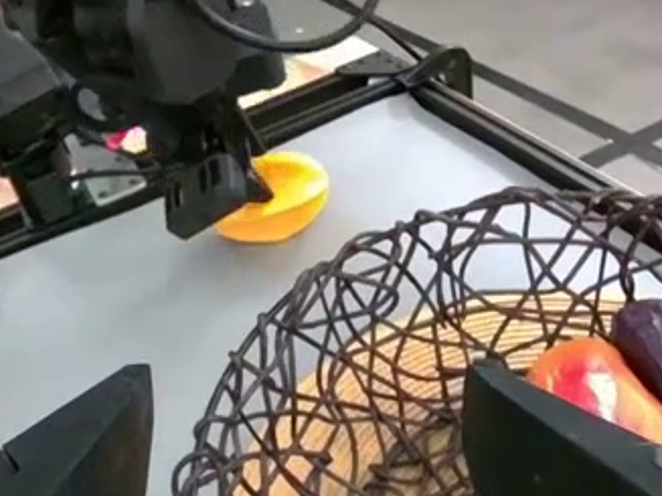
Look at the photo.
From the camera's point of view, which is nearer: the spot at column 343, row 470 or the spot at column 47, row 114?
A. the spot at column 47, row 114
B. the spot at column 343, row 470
B
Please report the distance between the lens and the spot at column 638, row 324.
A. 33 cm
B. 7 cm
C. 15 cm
A
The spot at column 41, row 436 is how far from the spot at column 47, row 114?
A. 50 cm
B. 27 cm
A
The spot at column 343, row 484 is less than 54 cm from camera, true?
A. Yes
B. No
A
